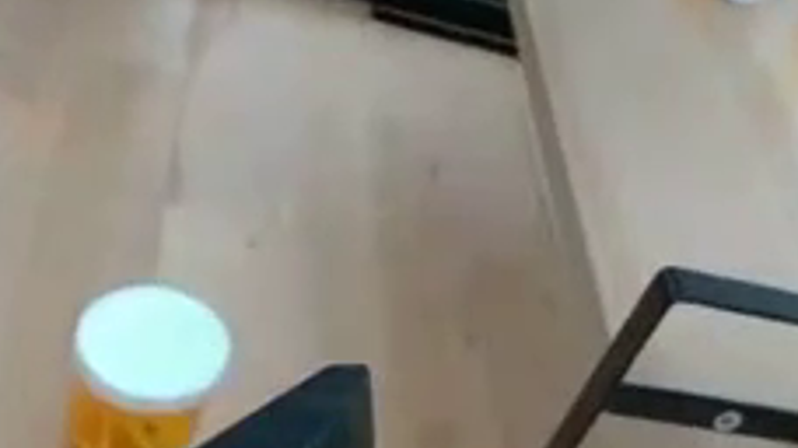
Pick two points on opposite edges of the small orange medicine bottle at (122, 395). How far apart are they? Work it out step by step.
Real span ≈ 3.6 cm
Edges: (76, 391), (201, 403)
Span in the image = sqrt((201 - 76)^2 + (403 - 391)^2) = 126 px
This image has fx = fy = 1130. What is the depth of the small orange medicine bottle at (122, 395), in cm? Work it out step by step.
Depth = focal length * real span / span in the image = 1130 * 3.6 / 126 = 32.3 cm
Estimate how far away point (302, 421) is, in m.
0.090
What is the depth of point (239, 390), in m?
0.419
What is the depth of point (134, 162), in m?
0.489
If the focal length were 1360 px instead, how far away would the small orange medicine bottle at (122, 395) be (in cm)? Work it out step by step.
Depth = focal length * real span / span in the image = 1360 * 3.6 / 126 = 38.9 cm
